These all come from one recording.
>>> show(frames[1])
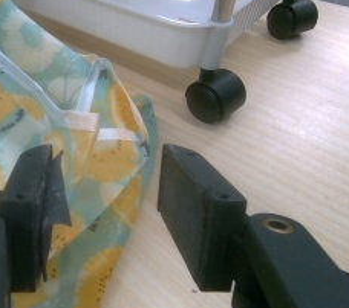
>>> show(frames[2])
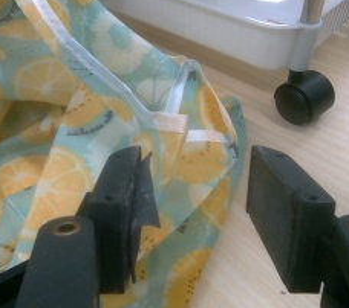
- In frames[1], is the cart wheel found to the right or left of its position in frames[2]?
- left
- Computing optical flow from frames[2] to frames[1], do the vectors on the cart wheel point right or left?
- left
